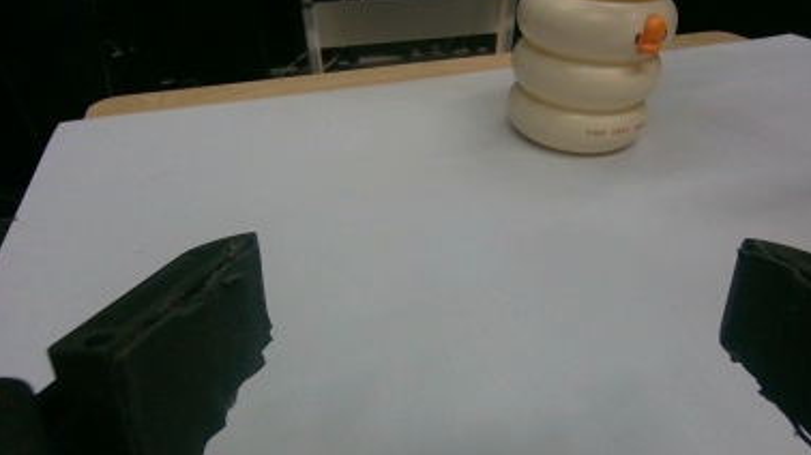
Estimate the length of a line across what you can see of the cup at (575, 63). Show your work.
Physical span ~ 9.7 cm
Edges: (513, 55), (660, 75)
Span in the image = sqrt((660 - 513)**2 + (75 - 55)**2) = 148 px
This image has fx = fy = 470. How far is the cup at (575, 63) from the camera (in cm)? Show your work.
Distance from the camera = focal length * physical span / span in the image = 470 * 9.7 / 148 = 30.8 cm
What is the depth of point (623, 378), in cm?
19.0
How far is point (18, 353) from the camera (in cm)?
19.0
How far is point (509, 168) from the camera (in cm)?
31.4
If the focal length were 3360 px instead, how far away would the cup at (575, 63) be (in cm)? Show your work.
Distance from the camera = focal length * physical span / span in the image = 3360 * 9.7 / 148 = 220.2 cm
